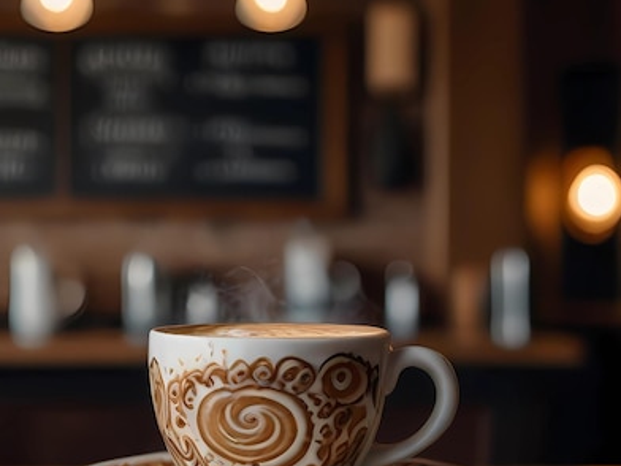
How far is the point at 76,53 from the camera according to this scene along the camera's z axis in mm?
3977

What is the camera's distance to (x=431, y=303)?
4.02m

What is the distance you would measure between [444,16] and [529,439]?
1.56m

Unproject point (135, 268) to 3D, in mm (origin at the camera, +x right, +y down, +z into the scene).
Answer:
(-593, 121, 3751)

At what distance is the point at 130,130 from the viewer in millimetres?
3999

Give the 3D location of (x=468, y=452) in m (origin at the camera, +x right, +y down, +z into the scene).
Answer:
(0.44, 0.61, 3.10)

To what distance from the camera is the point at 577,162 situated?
5.58 meters

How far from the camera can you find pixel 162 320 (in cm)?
370

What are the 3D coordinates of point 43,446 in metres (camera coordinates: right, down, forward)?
(-0.76, 0.61, 3.12)

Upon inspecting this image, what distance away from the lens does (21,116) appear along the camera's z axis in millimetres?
3973

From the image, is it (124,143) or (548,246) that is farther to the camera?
(548,246)

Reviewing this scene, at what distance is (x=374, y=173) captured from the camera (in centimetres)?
409

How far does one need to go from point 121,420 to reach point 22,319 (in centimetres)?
70

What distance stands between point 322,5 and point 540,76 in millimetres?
1587

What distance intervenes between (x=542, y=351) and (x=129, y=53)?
6.03 feet

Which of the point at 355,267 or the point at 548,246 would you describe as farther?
the point at 548,246

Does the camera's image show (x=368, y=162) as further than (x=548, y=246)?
No

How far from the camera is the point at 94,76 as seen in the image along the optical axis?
3986mm

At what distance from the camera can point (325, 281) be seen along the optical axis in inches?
149

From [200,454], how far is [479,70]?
3.28 m

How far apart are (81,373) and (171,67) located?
136cm
